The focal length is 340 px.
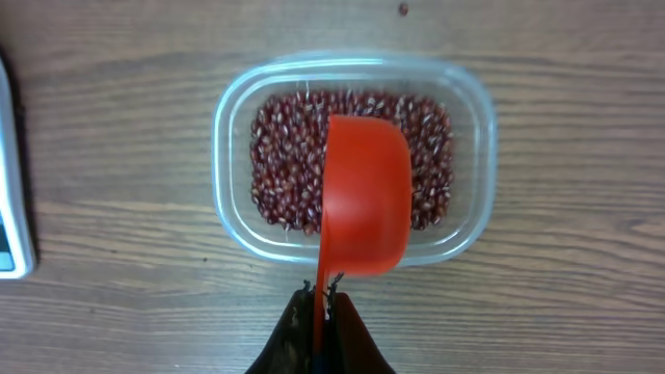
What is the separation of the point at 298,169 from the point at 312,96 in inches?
1.89

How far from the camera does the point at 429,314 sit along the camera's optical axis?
271 mm

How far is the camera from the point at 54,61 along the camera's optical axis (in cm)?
26.2

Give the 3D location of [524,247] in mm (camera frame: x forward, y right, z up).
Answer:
(261, 151, -49)

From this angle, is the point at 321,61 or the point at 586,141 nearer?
the point at 321,61

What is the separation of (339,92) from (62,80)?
22.3 cm

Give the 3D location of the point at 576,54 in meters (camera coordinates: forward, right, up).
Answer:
(0.244, 0.180, 0.096)

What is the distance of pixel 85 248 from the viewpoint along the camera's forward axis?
279 millimetres

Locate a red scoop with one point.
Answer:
(363, 197)

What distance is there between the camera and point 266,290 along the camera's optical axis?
0.275m

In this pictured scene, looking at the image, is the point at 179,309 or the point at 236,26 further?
the point at 179,309

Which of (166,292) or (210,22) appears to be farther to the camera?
(166,292)

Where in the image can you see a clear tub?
(234,124)

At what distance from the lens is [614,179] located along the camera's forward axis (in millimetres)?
252

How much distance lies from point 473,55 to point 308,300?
0.233 meters

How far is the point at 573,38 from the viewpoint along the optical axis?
0.243m

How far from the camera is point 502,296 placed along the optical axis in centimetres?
26.7

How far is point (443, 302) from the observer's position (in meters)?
0.269

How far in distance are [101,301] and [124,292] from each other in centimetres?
2.3

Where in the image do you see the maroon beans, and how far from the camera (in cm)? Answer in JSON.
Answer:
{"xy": [286, 156], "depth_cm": 22.0}
